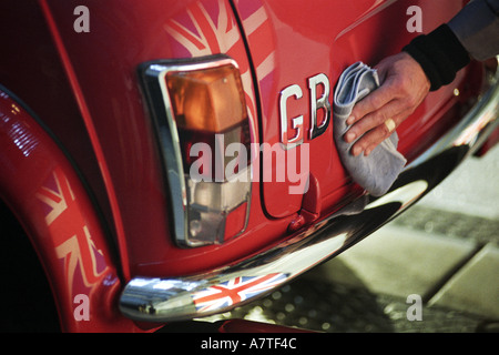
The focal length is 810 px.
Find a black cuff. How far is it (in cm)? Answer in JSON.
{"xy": [438, 56], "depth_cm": 105.6}
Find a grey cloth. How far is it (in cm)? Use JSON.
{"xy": [382, 154], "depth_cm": 104.9}
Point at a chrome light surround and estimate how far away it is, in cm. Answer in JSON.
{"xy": [174, 161], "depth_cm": 84.8}
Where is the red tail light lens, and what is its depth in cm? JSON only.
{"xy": [203, 145], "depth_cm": 85.0}
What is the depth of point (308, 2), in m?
0.921
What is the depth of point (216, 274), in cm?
92.2
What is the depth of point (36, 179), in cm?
84.9
